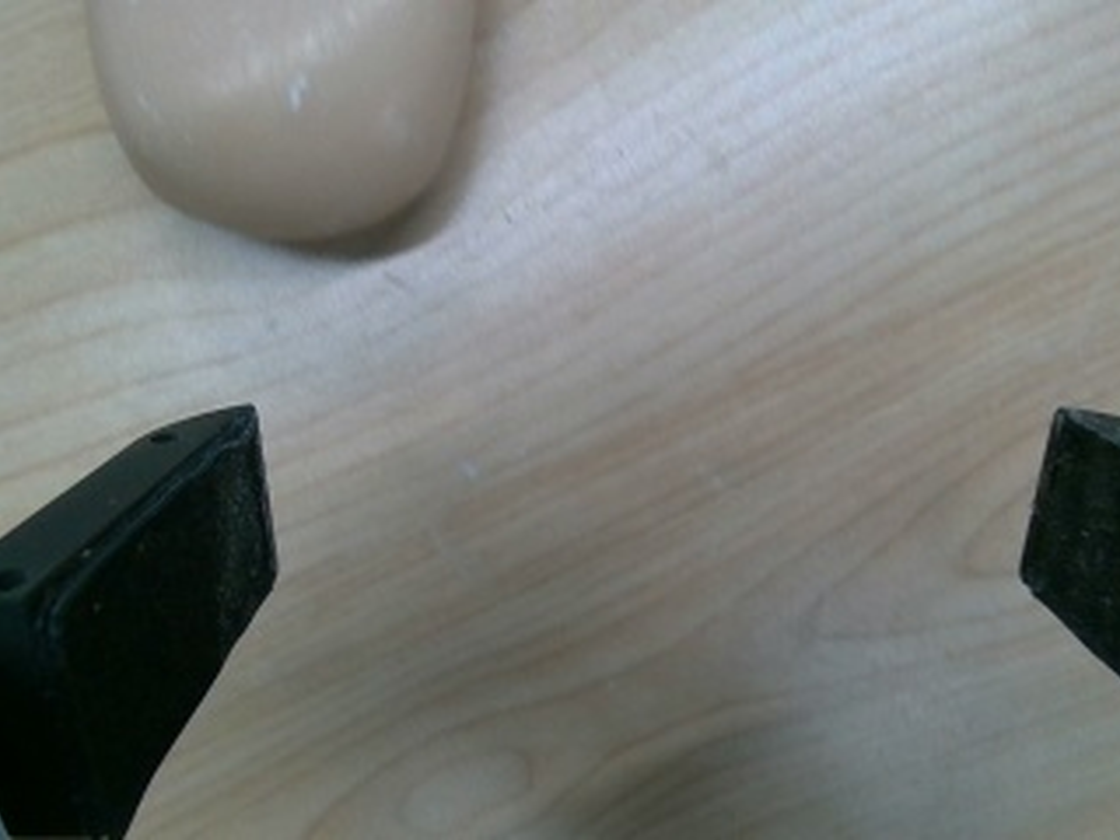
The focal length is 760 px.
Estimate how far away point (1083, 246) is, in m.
0.128
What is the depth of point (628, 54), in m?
0.128
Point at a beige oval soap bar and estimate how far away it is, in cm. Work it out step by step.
Pixel: (281, 99)
Endpoints: (113, 120), (456, 120)
Size in pixels = 456 - 113 = 343 px
Real size: about 5.0 cm
Depth = focal length * real size / size in pixels = 760 * 5.0 / 343 = 11.1 cm
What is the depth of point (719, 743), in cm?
13.4
